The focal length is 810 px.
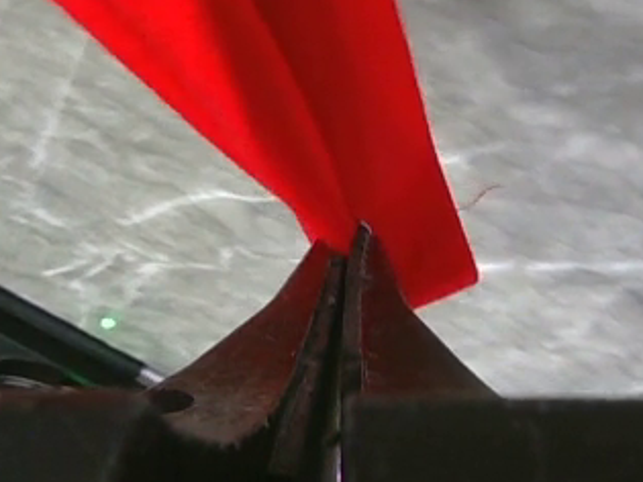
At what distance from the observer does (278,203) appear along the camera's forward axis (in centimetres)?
24.7

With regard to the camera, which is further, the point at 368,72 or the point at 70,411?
the point at 368,72

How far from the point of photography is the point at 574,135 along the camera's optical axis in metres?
0.197

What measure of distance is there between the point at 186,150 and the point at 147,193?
2.8 cm

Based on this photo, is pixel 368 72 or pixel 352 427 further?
pixel 368 72

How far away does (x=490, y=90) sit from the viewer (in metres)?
0.194

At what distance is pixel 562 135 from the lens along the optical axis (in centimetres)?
19.8

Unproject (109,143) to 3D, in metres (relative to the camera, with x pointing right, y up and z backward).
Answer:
(-0.064, 0.030, -0.245)

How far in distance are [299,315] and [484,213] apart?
13.3 cm

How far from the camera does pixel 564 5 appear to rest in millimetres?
170

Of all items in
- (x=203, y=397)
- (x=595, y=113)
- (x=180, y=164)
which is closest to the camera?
(x=203, y=397)

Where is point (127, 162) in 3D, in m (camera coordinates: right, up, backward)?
(-0.059, 0.024, -0.250)

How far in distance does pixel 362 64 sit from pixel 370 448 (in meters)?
0.125

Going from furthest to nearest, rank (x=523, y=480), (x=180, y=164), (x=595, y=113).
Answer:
(x=180, y=164)
(x=595, y=113)
(x=523, y=480)

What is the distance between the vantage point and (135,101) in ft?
0.750

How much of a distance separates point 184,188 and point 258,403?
18.3 centimetres

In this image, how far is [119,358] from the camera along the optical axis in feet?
1.134

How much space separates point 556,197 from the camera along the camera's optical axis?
8.42 inches

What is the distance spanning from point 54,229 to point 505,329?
0.519 ft

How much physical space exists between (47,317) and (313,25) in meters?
0.228

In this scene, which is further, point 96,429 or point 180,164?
point 180,164

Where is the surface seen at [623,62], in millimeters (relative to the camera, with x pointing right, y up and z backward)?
(70, 41, -177)

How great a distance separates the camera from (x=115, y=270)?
296 mm
